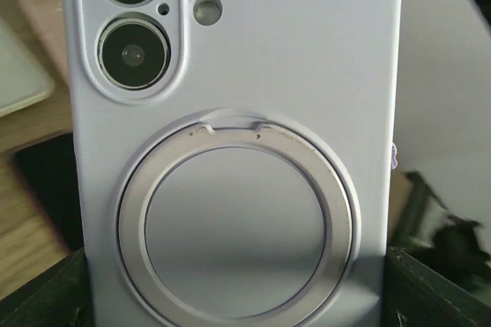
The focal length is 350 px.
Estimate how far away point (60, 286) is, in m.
0.070
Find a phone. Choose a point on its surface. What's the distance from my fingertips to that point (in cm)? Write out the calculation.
Where the fingertips would meet: pixel (235, 270), depth ≈ 9.5 cm
Phone: pixel (233, 54), depth ≈ 7.8 cm
Ahead = object depth - fingertip depth = 7.8 - 9.5 = -1.7 cm
Right of the fingertips ≈ -0.1 cm
Down from the fingertips ≈ -5.5 cm
Distance = √(ahead² + right² + down²) = √((-1.7)² + (-0.1)² + (-5.5)²) = 5.8 cm
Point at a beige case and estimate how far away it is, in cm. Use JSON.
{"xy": [40, 7], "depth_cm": 41.6}
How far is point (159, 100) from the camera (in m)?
0.079
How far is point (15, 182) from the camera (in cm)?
31.3
